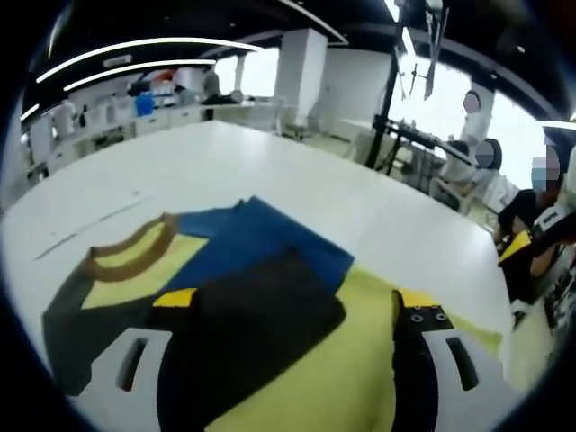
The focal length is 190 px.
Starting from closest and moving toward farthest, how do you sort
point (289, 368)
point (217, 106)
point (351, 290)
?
point (289, 368) < point (351, 290) < point (217, 106)

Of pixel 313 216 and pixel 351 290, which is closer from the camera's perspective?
pixel 351 290

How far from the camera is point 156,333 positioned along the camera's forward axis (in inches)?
3.67

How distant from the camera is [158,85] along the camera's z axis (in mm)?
3542

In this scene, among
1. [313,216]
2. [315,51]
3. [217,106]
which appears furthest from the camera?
[315,51]

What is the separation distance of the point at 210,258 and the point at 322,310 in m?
0.112

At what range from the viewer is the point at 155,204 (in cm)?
22.3

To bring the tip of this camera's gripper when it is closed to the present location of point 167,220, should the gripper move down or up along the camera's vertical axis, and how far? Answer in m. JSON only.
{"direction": "up", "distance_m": 0.041}

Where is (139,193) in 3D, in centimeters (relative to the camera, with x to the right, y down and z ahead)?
(-26.0, -3.2, 24.0)

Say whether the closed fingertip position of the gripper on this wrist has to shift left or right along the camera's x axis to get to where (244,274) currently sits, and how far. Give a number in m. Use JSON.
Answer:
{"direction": "left", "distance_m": 0.042}

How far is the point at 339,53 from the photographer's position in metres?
3.418

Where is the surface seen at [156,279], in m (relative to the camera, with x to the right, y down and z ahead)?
(-0.126, 0.061, 0.131)

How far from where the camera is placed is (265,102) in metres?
2.029

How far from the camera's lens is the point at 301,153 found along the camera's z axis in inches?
19.11

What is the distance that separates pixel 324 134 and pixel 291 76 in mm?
1726

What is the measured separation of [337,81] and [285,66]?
1316 millimetres

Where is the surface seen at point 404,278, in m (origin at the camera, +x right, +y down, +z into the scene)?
(0.121, 0.073, 0.178)

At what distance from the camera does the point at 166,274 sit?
0.456 feet

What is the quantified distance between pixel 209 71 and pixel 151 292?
498.1cm

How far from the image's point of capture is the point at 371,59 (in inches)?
122.41

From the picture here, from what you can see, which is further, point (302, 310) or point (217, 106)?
point (217, 106)

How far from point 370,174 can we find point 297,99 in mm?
3886

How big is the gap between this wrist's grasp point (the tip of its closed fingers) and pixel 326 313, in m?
0.043

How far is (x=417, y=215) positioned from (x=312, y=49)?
4.414 m

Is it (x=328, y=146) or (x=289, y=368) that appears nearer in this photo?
(x=289, y=368)

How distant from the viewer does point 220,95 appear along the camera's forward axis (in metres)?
2.107

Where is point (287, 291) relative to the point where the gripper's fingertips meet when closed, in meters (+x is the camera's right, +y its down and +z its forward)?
(-0.004, 0.015, 0.025)
